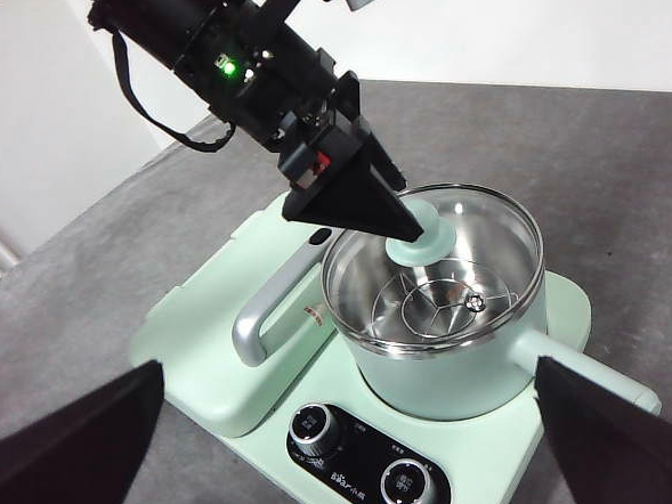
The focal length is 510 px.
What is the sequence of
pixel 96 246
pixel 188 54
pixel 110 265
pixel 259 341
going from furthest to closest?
pixel 96 246, pixel 110 265, pixel 259 341, pixel 188 54

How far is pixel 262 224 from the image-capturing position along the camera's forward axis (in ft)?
1.808

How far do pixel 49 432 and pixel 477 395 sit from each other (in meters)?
0.300

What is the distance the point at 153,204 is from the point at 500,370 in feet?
2.202

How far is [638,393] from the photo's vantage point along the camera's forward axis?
10.68 inches

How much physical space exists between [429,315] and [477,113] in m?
0.470

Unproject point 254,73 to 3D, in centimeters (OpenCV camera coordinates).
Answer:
(-4.3, -9.6, 27.7)

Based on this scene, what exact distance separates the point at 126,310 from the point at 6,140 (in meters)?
0.986

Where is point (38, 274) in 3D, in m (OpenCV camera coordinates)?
(-0.454, 0.034, 0.801)

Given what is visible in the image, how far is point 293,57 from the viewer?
0.910ft

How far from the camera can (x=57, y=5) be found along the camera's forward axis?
4.414 ft

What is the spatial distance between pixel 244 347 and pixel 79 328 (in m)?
0.371

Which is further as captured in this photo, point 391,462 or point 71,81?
point 71,81

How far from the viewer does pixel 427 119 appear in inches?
30.30

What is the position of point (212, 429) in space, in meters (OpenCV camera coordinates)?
(-0.098, 0.142, 0.415)

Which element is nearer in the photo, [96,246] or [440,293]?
[440,293]

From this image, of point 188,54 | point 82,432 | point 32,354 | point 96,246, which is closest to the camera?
point 82,432

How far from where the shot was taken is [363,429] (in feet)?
1.244

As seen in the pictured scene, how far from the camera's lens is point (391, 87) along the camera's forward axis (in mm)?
880

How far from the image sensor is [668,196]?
1.692ft

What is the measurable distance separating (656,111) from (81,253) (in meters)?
0.817

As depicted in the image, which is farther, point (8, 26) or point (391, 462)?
point (8, 26)

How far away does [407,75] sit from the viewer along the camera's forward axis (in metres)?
0.876
